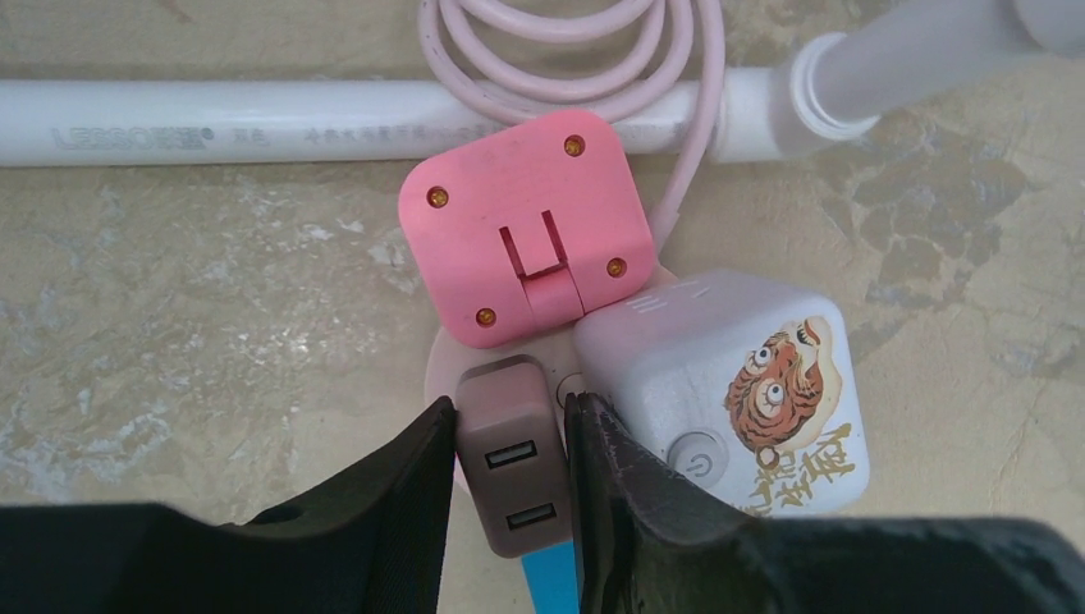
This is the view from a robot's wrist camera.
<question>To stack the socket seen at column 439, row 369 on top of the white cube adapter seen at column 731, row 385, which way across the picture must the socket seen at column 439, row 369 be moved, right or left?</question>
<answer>right</answer>
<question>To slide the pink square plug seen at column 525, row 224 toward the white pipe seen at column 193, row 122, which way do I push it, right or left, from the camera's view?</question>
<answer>left</answer>
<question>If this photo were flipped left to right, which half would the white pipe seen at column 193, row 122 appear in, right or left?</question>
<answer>right</answer>
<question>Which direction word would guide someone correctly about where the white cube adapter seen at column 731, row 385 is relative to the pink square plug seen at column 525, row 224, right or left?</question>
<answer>right</answer>
